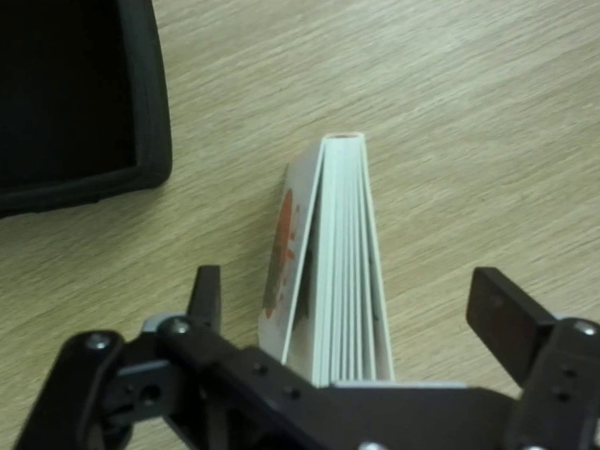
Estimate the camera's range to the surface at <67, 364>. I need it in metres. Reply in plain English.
In this image, the depth of the surface at <67, 364> is roughly 0.096m.
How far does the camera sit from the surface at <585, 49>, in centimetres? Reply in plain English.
The camera sees the surface at <585, 49> at a depth of 25.8cm.
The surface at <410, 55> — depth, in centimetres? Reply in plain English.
From the viewpoint of this photo, the surface at <410, 55> is 24.5cm away.
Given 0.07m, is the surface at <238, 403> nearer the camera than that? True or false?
False
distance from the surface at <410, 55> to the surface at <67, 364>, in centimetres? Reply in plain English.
As the crow flies, the surface at <410, 55> to the surface at <67, 364> is 21.9cm.
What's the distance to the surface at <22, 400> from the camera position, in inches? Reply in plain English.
In this image, the depth of the surface at <22, 400> is roughly 9.1in.
